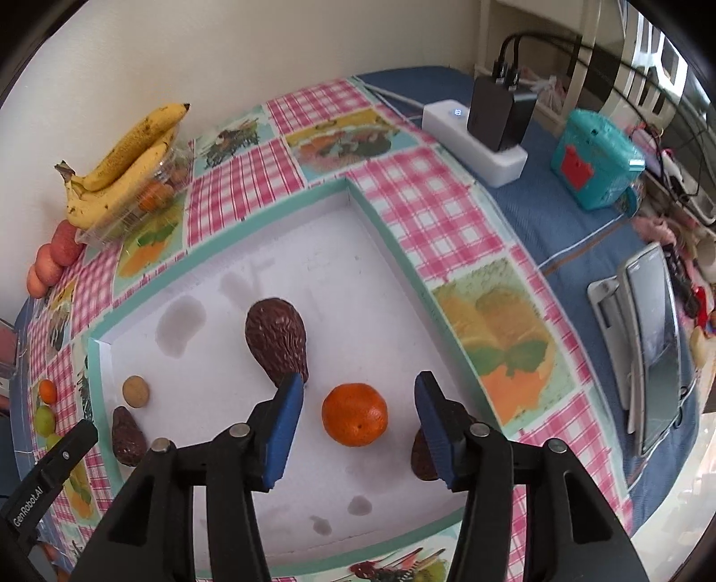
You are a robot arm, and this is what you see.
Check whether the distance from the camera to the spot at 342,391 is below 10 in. Yes.
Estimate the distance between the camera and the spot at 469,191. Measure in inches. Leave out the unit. 7.9
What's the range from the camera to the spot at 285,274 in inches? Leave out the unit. 7.6
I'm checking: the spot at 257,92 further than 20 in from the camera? No.
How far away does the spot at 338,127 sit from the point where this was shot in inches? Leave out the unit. 10.3
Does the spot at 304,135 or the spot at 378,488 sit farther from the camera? spot at 304,135
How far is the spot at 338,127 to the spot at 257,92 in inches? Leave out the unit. 6.9
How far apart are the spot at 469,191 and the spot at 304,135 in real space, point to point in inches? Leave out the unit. 7.6
